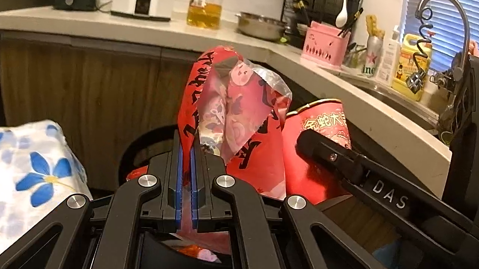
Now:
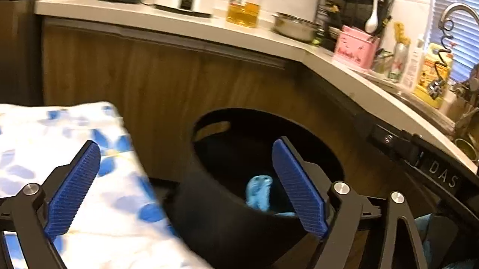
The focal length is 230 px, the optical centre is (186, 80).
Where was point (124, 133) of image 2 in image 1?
[64, 156]
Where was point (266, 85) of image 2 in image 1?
hidden
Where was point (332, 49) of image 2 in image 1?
[301, 47]
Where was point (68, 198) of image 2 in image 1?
on the gripper
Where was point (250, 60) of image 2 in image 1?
hidden
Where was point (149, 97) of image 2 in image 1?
[106, 110]
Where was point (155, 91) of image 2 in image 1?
[112, 103]
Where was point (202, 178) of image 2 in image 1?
hidden
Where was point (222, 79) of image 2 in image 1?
[182, 86]
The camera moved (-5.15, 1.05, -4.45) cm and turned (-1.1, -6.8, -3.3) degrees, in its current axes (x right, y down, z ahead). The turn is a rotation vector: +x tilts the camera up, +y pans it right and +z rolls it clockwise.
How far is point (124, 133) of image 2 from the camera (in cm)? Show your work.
Same point in image 1: (64, 156)
Lens distortion: too large to triangulate
Depth by eye: about 38.2 cm
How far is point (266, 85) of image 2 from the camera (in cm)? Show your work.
Same point in image 1: hidden, so can't triangulate
Depth by eye: about 79.1 cm
